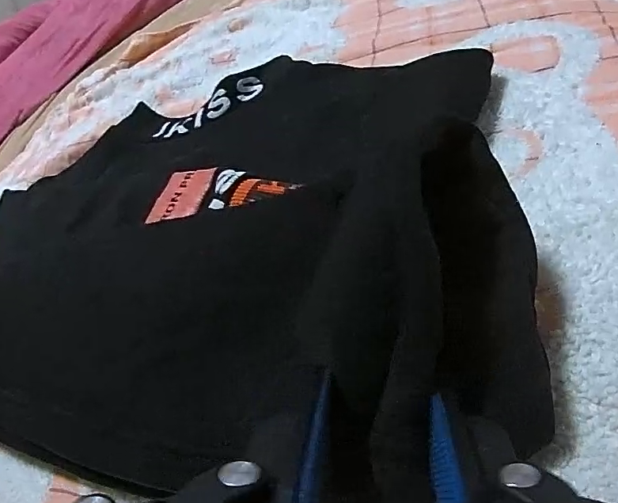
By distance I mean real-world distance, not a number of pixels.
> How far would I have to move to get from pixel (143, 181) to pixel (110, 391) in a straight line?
16.5 cm
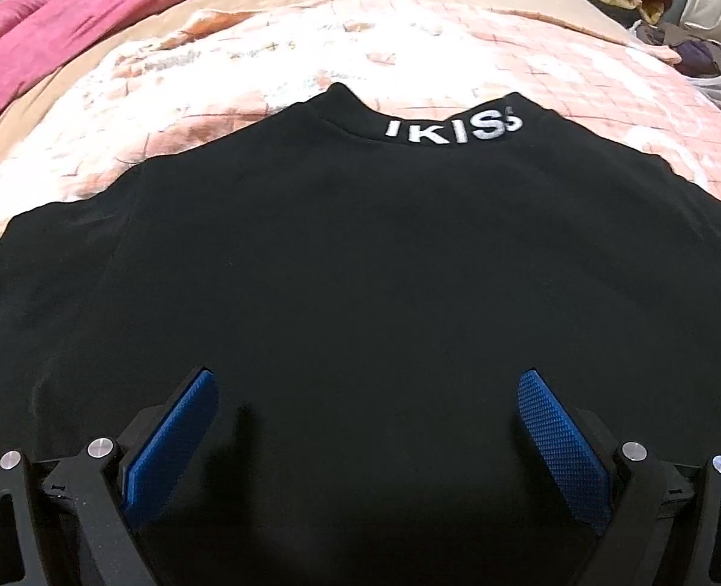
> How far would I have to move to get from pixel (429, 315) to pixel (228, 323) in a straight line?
7.7 cm
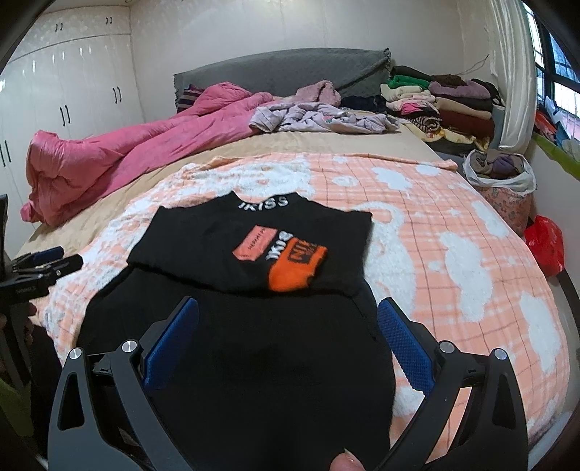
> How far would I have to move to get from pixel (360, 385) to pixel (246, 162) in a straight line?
63.9 cm
